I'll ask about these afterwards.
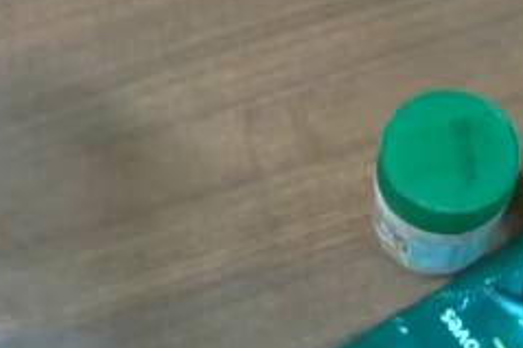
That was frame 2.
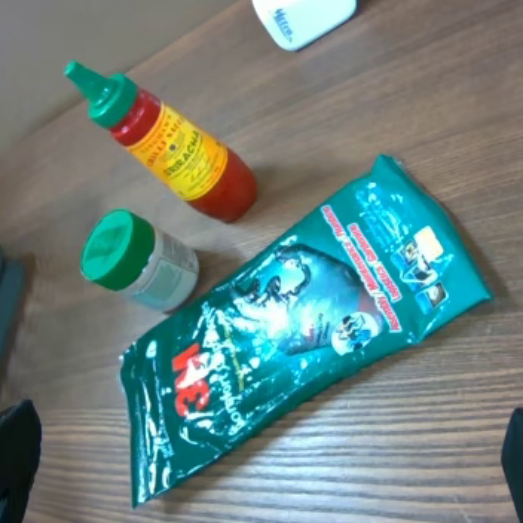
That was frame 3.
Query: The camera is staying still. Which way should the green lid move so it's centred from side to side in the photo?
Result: right
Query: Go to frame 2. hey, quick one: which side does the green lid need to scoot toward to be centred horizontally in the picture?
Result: left
